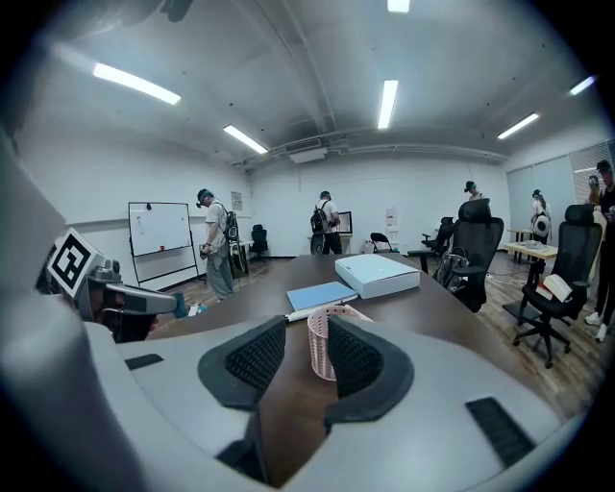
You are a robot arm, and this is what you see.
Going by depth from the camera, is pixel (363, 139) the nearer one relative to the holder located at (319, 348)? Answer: no
